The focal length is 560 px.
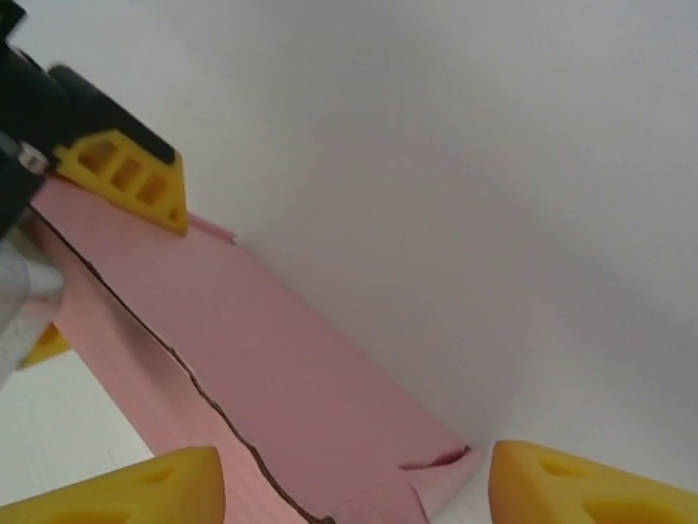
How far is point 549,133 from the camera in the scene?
0.241 metres

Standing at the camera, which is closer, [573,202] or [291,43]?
[573,202]

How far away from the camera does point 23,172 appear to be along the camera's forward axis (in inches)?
4.46

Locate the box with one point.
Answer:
[248,346]

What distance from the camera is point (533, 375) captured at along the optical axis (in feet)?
0.701

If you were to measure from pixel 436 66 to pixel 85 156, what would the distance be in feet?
0.547

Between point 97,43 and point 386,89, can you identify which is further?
point 97,43

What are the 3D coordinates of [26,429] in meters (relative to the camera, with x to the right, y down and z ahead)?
(-0.169, 0.088, 0.295)

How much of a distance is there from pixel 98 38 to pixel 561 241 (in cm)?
32.6

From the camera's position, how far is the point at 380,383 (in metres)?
0.220

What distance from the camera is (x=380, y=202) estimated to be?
0.853 ft

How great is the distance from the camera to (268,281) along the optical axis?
0.825ft

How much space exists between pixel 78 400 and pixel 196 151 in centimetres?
14.5

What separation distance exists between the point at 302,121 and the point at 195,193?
0.070m

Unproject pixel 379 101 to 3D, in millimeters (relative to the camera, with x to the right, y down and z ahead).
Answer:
(15, -79, 278)

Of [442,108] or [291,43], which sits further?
[291,43]

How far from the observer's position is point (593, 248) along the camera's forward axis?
220 millimetres

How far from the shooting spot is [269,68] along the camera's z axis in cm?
31.0
